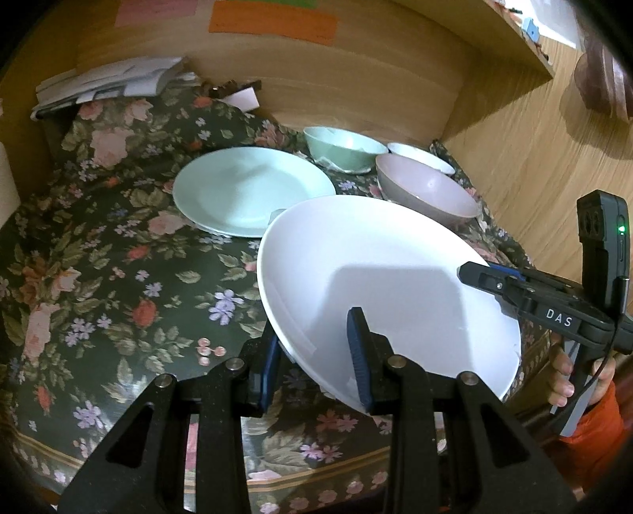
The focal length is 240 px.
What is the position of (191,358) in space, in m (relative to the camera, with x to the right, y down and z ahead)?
(-0.074, 0.063, 0.124)

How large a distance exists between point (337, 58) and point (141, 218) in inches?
14.90

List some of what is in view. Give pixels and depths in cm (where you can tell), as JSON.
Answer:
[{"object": "floral cloth", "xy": [111, 245], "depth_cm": 16.4}, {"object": "pink bowl", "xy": [427, 189], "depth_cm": 33.4}, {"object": "white bowl", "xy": [419, 155]}, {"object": "mint plate", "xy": [249, 189], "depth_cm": 26.3}, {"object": "large white plate", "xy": [380, 276], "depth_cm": 17.0}, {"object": "mint bowl", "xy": [344, 148]}]

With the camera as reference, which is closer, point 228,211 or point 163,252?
point 163,252

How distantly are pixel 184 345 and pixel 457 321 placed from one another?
7.39 inches

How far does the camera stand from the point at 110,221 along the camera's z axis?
0.598ft

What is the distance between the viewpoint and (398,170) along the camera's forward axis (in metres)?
0.325

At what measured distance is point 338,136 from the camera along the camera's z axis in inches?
16.18

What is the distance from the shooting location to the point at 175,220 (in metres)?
0.210

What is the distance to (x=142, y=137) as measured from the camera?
0.675ft

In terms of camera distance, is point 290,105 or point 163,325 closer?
point 163,325

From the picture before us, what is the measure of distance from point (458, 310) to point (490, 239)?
27.0 centimetres

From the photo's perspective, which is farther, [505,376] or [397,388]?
[505,376]

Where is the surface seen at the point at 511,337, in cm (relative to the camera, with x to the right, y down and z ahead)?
(14.3, 6.0, 12.6)

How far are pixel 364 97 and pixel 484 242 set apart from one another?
328 millimetres

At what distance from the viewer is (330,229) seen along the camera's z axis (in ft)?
0.579

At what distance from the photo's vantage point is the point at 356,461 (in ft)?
0.344

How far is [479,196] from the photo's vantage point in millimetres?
370
